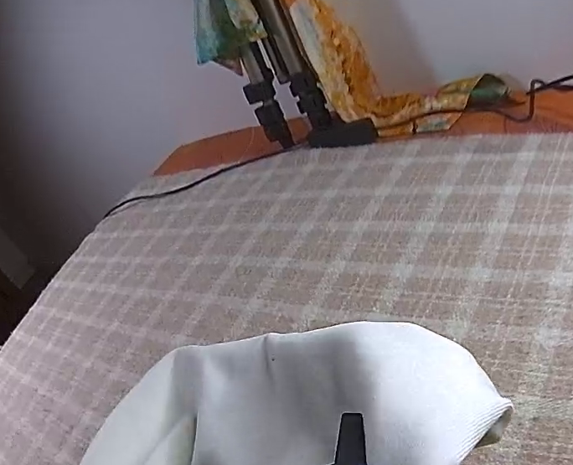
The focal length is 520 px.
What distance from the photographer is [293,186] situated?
1.386 ft

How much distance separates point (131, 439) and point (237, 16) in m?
0.373

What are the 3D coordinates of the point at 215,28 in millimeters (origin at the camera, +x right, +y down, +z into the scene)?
(-69, -184, 438)

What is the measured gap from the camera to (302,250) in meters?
0.348

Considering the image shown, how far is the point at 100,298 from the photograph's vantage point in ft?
1.462

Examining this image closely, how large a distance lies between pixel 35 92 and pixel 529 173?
816 millimetres

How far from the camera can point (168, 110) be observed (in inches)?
26.30

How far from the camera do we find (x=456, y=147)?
0.363 metres

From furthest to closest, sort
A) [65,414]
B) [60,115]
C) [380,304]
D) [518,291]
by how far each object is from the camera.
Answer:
1. [60,115]
2. [65,414]
3. [380,304]
4. [518,291]

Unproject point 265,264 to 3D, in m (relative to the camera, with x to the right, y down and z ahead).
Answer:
(-0.014, 0.022, 0.354)

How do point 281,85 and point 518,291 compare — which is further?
point 281,85

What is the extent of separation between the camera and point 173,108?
659 mm

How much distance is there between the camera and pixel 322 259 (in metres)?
0.331

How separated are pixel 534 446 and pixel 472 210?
16.0 centimetres

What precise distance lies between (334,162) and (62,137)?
0.648 meters

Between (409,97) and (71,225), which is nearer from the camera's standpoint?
(409,97)

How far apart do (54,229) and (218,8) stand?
3.090 feet

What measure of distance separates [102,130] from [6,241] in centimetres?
89.0

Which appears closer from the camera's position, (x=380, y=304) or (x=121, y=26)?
(x=380, y=304)

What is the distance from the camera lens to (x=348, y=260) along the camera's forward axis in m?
0.316

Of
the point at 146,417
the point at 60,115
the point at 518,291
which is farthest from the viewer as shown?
the point at 60,115

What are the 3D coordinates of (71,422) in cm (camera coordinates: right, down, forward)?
(-16.0, 13.0, 32.9)

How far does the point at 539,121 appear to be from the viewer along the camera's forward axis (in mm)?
355
